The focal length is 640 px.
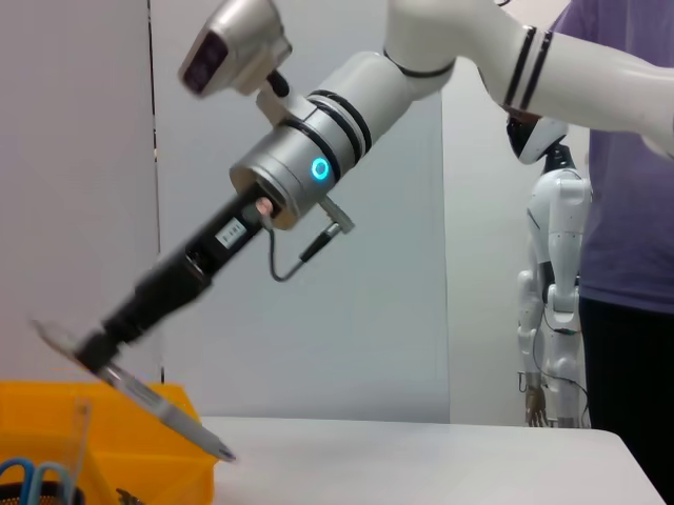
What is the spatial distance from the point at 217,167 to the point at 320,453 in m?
0.408

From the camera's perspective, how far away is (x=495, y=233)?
101.40 inches

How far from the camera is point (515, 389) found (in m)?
2.570

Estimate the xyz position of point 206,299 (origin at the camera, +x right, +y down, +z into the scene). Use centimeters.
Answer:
(-17.2, 6.4, 89.0)

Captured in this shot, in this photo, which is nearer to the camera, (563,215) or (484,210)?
(563,215)

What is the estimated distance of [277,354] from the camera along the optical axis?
2.873 feet

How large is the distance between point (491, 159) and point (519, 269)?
0.456 metres

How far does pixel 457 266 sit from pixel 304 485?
205.6 centimetres

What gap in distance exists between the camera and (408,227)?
0.844m

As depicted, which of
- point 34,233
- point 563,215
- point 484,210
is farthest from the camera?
point 484,210

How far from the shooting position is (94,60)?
0.776 meters

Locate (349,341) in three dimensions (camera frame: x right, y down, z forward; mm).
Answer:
(24, 119, 860)

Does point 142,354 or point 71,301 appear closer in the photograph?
point 71,301

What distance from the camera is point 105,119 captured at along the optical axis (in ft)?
2.606

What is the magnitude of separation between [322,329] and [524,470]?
0.319m

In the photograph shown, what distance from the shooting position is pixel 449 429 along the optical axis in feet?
2.591

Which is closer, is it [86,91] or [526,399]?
[86,91]

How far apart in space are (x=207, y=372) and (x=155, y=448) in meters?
0.344

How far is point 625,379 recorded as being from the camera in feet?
3.613

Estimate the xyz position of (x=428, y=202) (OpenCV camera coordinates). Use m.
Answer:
(0.127, -0.066, 0.839)

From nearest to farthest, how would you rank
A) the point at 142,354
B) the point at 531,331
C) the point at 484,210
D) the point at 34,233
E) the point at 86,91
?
the point at 34,233 → the point at 86,91 → the point at 142,354 → the point at 531,331 → the point at 484,210

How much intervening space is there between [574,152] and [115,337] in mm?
2403

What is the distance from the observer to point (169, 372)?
2.952 feet
